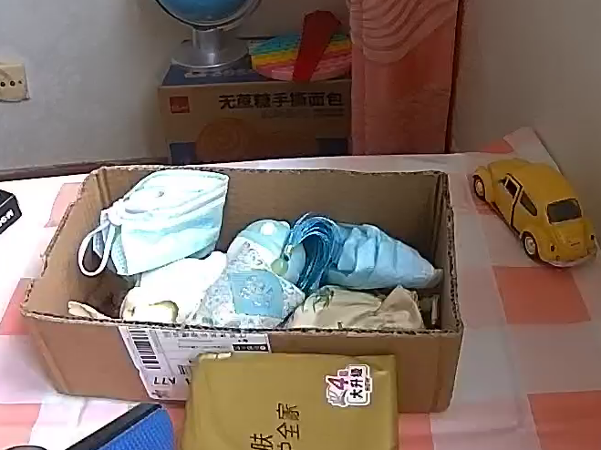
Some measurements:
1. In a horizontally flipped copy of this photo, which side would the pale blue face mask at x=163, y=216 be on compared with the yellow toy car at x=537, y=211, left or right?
right
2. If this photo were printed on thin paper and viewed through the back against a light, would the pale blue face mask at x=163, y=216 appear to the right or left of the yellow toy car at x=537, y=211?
right
